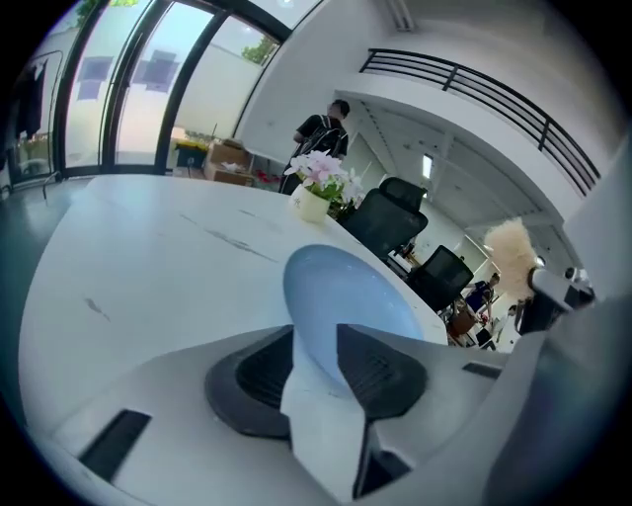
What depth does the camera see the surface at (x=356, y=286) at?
10.8 in
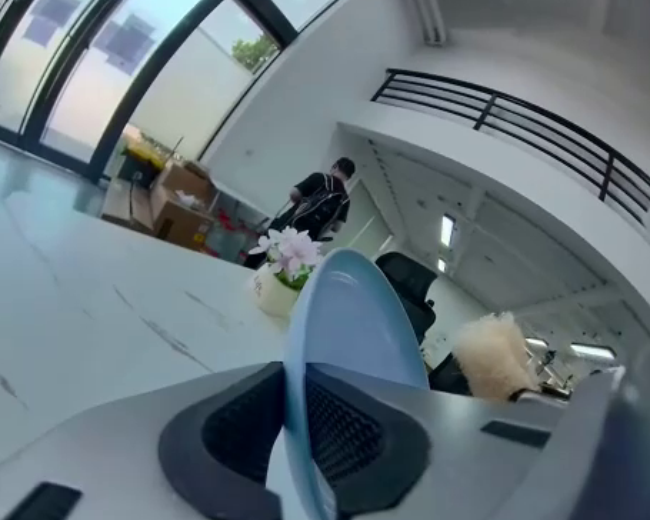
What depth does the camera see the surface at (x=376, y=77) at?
106.3 in
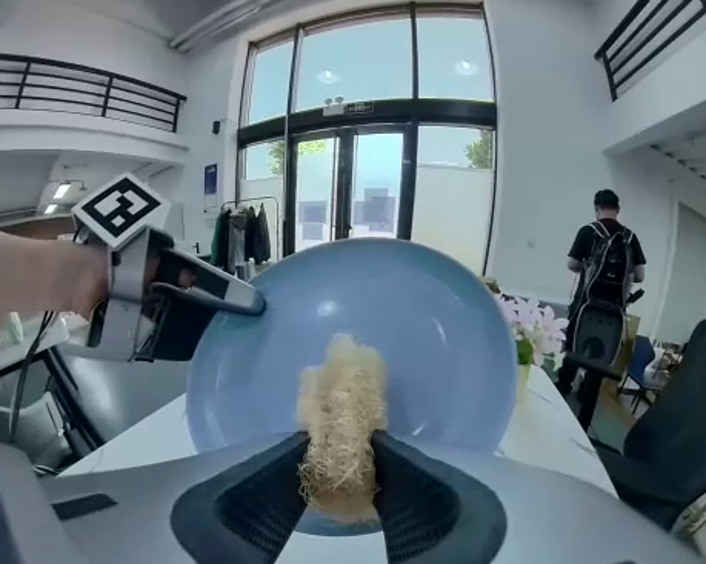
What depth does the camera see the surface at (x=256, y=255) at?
116.6 in
